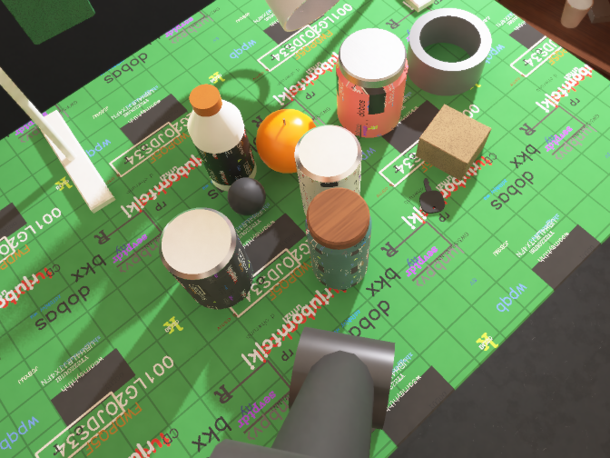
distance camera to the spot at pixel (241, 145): 58.9 cm
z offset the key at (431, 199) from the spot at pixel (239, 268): 9.0 cm
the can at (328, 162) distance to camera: 52.2 cm
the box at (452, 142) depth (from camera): 61.5 cm
